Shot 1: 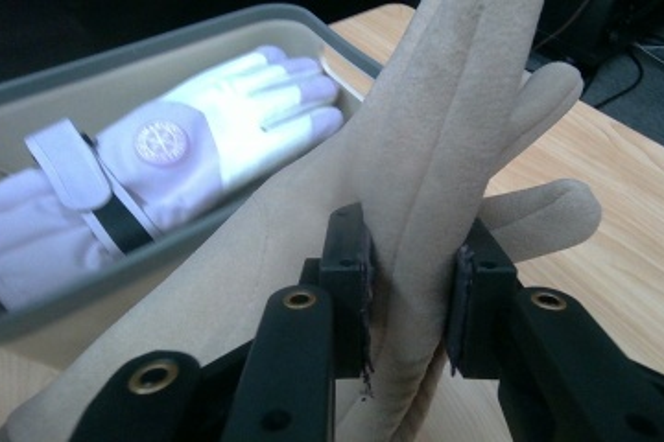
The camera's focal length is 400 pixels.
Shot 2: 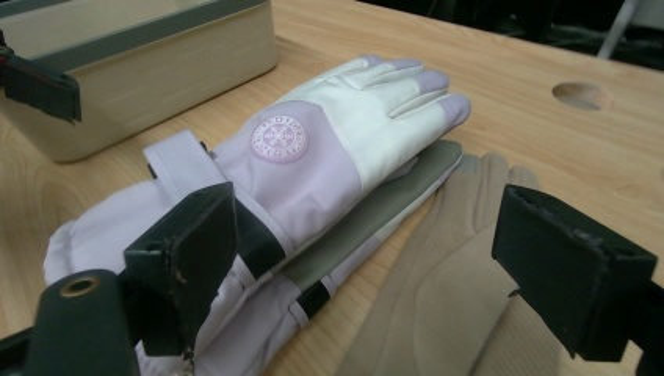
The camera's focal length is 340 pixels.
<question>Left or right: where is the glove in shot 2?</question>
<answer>Right</answer>
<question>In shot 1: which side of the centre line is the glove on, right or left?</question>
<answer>Right</answer>
